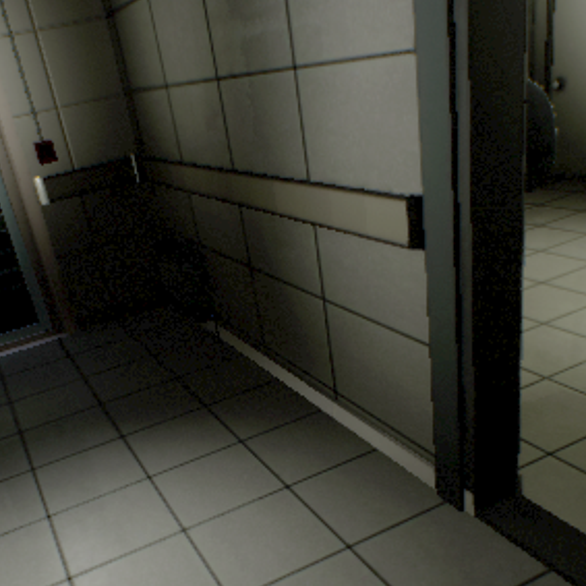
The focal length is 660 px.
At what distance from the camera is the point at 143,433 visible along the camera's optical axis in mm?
3488

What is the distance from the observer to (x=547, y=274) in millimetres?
4888

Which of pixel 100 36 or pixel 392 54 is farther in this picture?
pixel 100 36

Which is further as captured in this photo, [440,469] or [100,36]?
[100,36]

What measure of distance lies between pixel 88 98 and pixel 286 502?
11.5 ft

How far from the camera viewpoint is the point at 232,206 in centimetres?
385

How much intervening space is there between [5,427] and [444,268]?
2842mm

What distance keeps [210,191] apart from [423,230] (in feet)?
6.21

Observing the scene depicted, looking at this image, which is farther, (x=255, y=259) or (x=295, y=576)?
(x=255, y=259)

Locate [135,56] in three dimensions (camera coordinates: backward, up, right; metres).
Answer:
(-4.63, 1.50, -1.06)

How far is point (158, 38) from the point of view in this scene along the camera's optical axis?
13.6 feet

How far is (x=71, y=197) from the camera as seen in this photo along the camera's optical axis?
5.01 metres

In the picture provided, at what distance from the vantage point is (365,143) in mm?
2572

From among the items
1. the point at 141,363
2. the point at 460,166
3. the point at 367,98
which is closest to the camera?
the point at 460,166

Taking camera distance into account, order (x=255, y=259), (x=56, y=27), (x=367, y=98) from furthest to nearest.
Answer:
(x=56, y=27)
(x=255, y=259)
(x=367, y=98)

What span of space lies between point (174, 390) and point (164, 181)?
5.03ft

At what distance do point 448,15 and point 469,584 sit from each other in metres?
1.74

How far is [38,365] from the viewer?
15.4 ft

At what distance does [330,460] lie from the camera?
300 cm

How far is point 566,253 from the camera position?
5.24 meters

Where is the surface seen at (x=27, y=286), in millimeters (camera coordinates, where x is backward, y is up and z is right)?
(-5154, 23, -2103)

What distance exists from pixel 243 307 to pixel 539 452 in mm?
1972

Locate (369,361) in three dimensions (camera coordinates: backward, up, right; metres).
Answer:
(-2.95, -0.32, 0.33)
